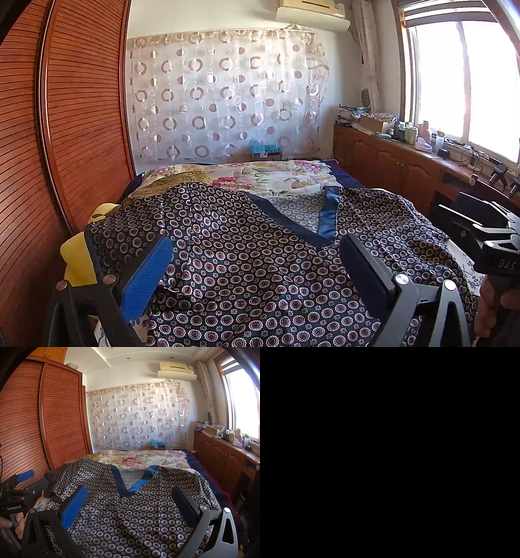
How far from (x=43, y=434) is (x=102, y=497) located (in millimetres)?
863

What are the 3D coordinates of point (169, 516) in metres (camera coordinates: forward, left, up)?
(0.209, -0.097, -0.133)

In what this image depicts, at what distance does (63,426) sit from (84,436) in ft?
1.42

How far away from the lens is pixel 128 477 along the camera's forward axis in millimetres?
409

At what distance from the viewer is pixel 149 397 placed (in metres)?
1.81

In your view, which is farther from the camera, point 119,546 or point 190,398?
point 190,398

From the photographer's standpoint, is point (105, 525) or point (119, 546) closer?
point (119, 546)

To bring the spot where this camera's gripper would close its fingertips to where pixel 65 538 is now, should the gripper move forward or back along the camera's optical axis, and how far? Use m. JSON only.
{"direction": "back", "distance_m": 0.091}

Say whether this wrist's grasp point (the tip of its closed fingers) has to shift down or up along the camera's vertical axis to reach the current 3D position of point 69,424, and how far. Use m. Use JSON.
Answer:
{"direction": "up", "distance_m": 0.472}

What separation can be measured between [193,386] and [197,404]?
1.435 feet

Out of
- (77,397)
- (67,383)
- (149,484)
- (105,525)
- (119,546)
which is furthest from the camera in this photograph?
(77,397)

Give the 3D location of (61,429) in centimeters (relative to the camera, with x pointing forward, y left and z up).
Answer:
(95.3, 75.0, 34.7)

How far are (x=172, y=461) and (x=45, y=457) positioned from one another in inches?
52.35

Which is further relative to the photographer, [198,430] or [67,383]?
[198,430]

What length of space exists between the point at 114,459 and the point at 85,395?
6.141 feet

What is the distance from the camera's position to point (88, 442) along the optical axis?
4.953ft

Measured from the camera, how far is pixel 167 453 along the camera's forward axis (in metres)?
1.35

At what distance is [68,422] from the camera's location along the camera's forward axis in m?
1.04

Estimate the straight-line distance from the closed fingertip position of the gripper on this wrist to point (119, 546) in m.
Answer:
0.13

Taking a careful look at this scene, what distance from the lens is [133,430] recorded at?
2133 millimetres

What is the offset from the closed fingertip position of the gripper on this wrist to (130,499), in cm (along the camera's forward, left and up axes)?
(15.5, -0.4, -7.5)

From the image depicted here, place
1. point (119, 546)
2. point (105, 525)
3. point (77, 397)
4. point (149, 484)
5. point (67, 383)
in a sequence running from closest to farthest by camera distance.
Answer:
point (119, 546), point (105, 525), point (149, 484), point (67, 383), point (77, 397)

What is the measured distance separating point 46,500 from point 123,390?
226.8 cm

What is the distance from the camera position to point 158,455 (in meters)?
1.31

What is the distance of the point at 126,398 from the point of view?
1.91 metres

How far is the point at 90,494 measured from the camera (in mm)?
325

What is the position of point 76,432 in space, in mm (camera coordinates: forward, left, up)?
(1226, 690, 368)
